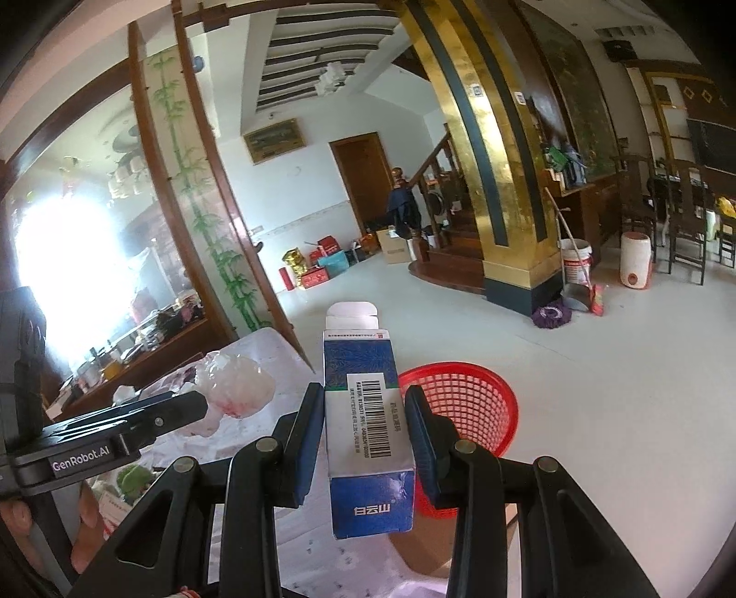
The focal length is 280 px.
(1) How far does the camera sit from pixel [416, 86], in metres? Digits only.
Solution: 3.630
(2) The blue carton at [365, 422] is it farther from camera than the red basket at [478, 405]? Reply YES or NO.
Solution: NO
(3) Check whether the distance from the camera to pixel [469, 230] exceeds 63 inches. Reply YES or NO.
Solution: YES
